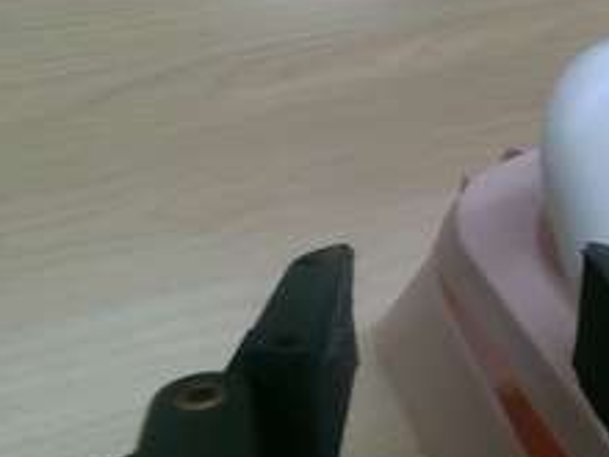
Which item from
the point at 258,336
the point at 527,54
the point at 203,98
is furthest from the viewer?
the point at 527,54

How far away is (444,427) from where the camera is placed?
0.247 meters

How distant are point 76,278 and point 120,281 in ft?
0.063

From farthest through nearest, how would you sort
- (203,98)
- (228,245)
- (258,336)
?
(203,98) → (228,245) → (258,336)

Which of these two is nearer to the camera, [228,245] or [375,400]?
[375,400]

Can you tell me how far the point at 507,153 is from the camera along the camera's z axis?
1.041 feet

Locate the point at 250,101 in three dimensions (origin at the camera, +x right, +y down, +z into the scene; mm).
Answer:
(-27, -68, 337)

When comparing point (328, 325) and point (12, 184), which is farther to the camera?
point (12, 184)

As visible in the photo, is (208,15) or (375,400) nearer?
(375,400)

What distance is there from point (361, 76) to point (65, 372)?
0.701 ft

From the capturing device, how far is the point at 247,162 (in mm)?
325

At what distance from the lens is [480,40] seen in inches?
14.27

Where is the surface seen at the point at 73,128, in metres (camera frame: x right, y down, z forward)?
(-0.112, -0.049, 0.324)

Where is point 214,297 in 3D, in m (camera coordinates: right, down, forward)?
(-0.042, 0.033, 0.299)

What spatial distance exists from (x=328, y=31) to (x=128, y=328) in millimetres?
196

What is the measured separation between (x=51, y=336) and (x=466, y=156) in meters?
0.227

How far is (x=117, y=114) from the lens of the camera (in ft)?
1.076

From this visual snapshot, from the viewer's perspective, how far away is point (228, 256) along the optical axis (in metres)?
0.307

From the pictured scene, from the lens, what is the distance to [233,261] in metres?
0.306

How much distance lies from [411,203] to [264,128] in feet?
0.288

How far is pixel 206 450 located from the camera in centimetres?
6.2

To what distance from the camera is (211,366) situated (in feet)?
0.943

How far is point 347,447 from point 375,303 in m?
0.071
